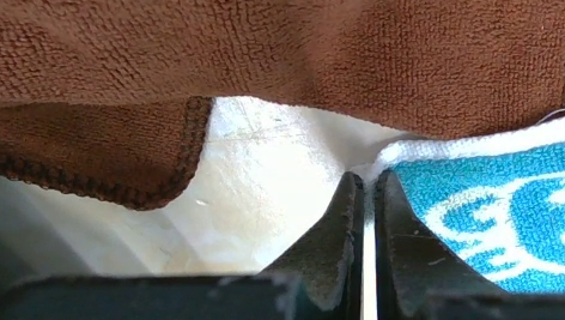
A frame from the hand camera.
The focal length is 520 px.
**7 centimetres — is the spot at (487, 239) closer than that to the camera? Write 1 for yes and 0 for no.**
0

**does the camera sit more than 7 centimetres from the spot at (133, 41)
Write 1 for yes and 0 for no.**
1

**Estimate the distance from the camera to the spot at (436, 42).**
11.6 centimetres

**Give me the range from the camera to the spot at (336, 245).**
9.3 centimetres

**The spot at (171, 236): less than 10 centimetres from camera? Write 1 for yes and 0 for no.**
0

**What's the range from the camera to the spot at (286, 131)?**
14.5 centimetres

